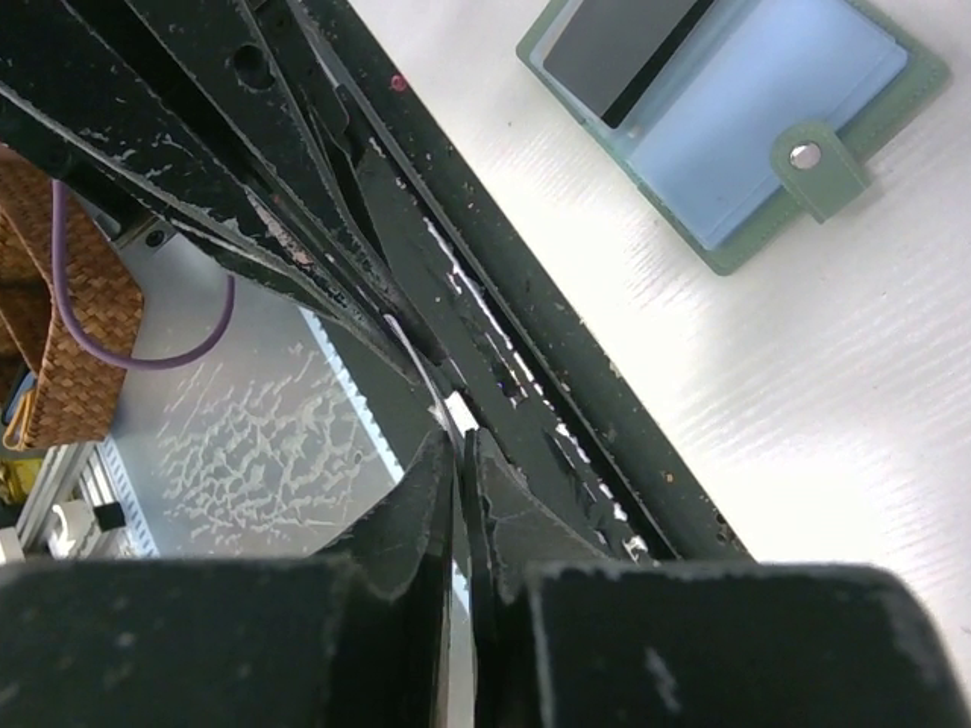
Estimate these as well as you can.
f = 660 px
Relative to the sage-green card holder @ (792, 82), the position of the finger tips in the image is lower.
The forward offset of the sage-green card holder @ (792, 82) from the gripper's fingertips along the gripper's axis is 0.162 meters.
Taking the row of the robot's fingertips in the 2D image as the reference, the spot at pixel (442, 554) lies below it.
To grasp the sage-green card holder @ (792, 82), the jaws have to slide right.
